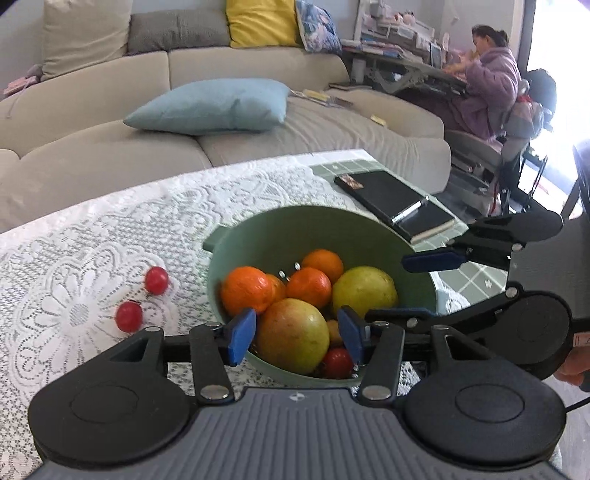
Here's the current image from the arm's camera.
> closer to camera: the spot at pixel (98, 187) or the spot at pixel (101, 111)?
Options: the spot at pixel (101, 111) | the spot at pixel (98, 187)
the spot at pixel (98, 187)
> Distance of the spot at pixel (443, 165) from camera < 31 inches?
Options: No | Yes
No
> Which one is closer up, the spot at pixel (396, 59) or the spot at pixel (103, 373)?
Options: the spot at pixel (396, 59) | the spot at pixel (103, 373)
the spot at pixel (103, 373)
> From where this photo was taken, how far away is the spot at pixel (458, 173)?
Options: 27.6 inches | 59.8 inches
59.8 inches
